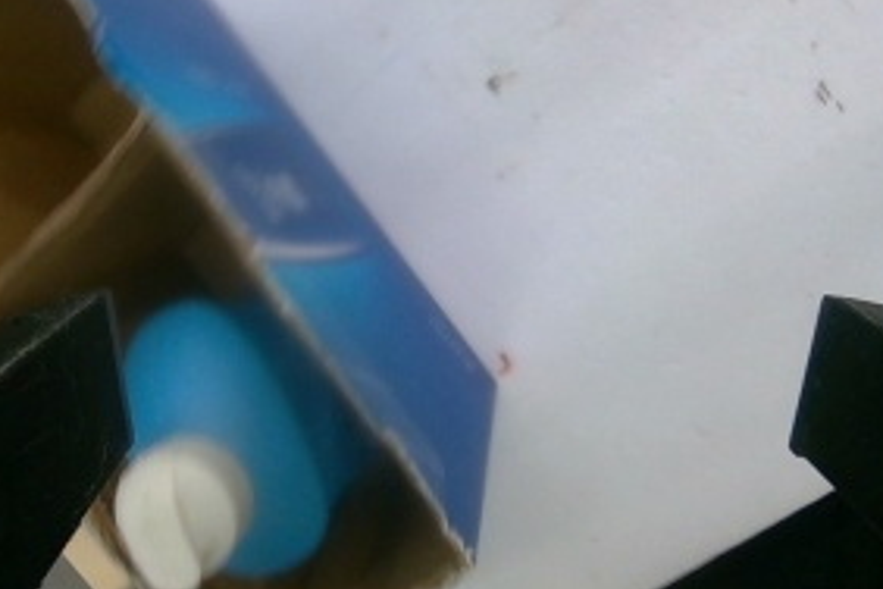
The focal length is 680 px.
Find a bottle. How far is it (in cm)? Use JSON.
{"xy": [252, 446], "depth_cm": 18.3}
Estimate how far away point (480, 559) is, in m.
0.365
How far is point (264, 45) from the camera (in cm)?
33.4
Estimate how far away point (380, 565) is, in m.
0.231
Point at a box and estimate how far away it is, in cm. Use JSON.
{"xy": [20, 139], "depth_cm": 30.4}
